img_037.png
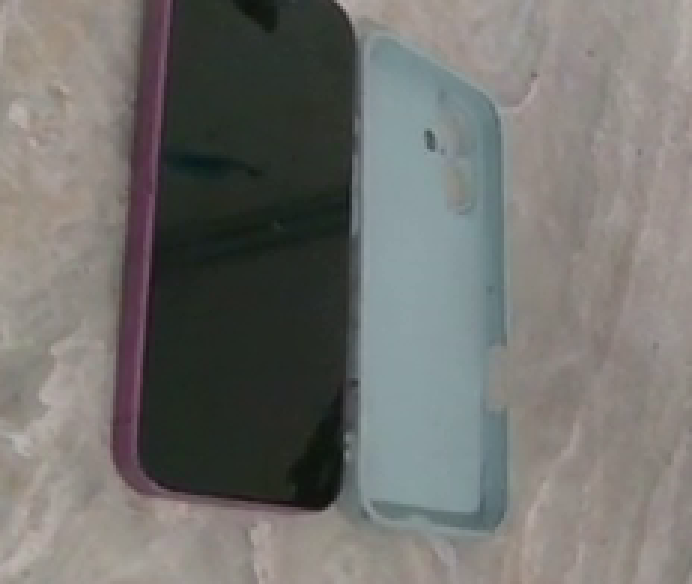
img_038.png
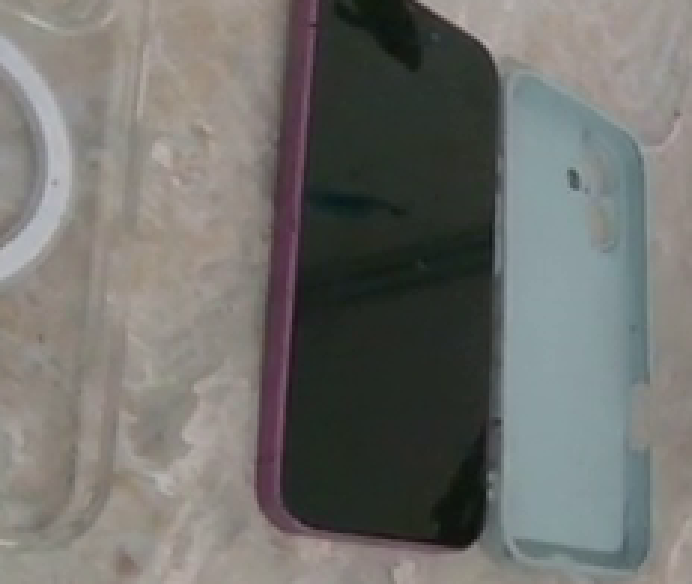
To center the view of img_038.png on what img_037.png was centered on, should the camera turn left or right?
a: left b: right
b: right
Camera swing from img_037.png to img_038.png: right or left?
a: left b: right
a: left
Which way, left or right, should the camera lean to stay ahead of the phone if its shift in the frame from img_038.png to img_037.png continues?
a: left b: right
a: left
